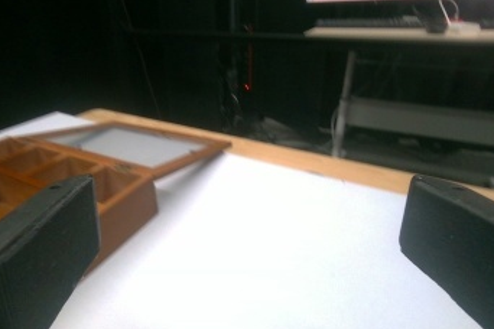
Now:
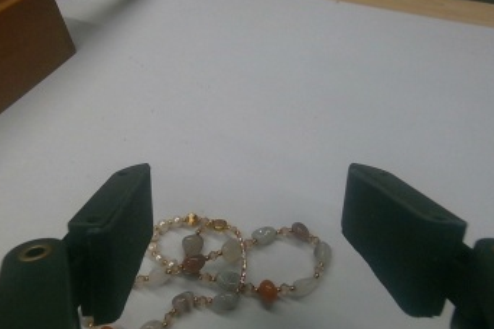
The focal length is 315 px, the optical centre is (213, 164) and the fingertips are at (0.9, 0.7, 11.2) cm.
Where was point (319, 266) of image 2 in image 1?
out of view
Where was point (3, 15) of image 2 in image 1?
[127, 196]
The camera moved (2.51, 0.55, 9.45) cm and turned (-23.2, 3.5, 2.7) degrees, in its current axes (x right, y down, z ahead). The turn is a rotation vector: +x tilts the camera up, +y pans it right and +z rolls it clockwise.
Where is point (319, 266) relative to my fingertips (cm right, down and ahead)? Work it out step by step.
Match in image 1: out of view, so can't triangulate
Depth by eye ≈ 13.9 cm
Right of the camera = (x - centre x) × depth / focal length = (319 - 213) × 13.9 / 315 = 4.7 cm
Down from the camera = (y - centre y) × depth / focal length = (266 - 164) × 13.9 / 315 = 4.5 cm
From the fingertips = (right, down, depth) - fingertips = (4.7, 4.5, 13.9) - (0.9, 0.7, 11.2) = (3.8, 3.8, 2.7) cm
Would closing now pinch that exact spot? no
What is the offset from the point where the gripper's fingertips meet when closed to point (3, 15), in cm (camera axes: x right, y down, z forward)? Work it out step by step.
Match in image 1: (127, 196)
Lens distortion: small
Corrected for the turn = (127, 196) rotated by (23.2, -3.5, -2.7) degrees = (100, 70)
Parallax in x = 100 - 3 = 97 px
Pixels from centre = 100 - 213 = -113 px
Depth = (focal length × move right - pixels from centre × move ahead) / parallax = (315 × 2.51 - (-113) × 9.45) / 97 = (790.65 - (-1067.85)) / 97 = 1858.5 / 97 = 19.2 cm
Right of the camera ≈ -13.0 cm
Down from the camera ≈ -9.2 cm
From the fingertips = (right, down, depth) - fingertips = (-13.0, -9.2, 19.2) - (0.9, 0.7, 11.2) = (-13.9, -9.9, 8.0) cm
Would closing now pinch that exact spot? no
